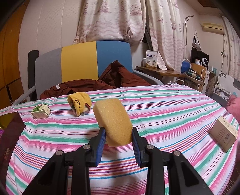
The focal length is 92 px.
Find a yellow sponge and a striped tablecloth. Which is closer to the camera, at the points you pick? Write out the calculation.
Yellow sponge: at (114, 121), depth: about 11.2 cm
Striped tablecloth: at (165, 108), depth: about 28.4 cm
Compare the depths: 11.2 < 28.4
Answer: yellow sponge
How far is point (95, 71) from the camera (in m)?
0.85
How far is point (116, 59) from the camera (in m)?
0.87
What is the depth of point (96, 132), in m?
0.20
